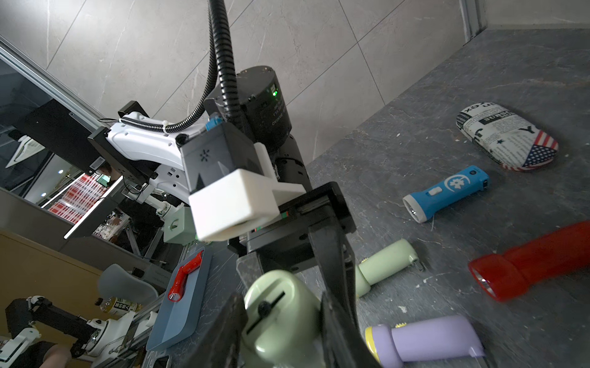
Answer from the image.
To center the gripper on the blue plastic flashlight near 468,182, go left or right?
Right
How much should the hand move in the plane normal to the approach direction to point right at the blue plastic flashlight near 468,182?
28.3 cm right and 5.2 cm down
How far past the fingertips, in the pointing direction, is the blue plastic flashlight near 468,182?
Around 22.8 cm
